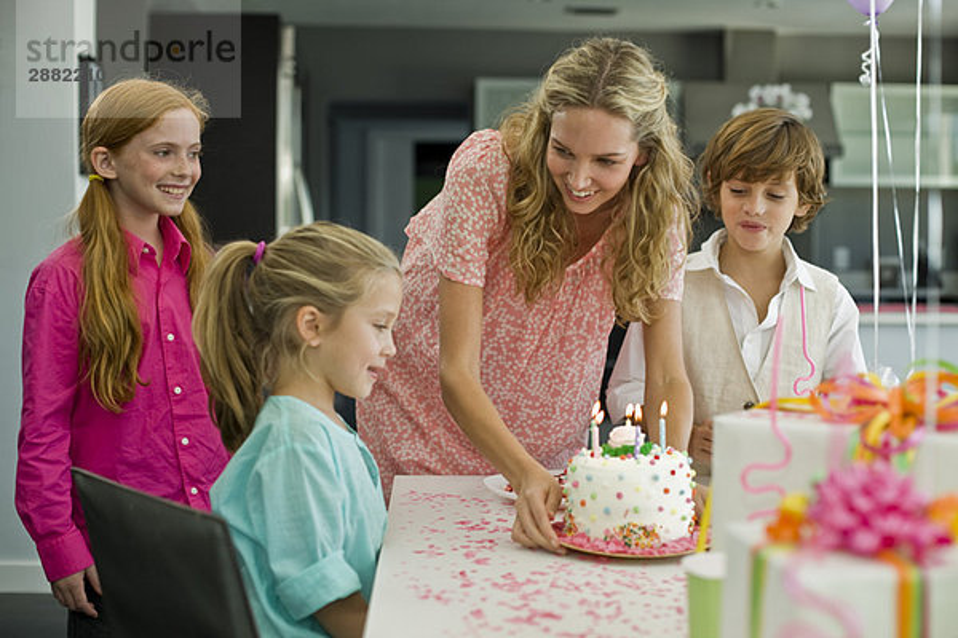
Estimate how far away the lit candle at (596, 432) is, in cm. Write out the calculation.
Opposite edges: (598, 402), (593, 457)
True size ≈ 6.8 cm
Size in the image = √((598 − 593)² + (457 − 402)²) = 55 px
Focal length ≈ 1090 px
Distance = focal length × true size ÷ size in the image = 1090 × 6.8 ÷ 55 = 134.8 cm
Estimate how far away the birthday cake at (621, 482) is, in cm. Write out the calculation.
Opposite edges: (563, 489), (694, 489)
True size ≈ 15.5 cm
Size in the image = 694 − 563 = 131 px
Distance = focal length × true size ÷ size in the image = 1090 × 15.5 ÷ 131 = 129.0 cm
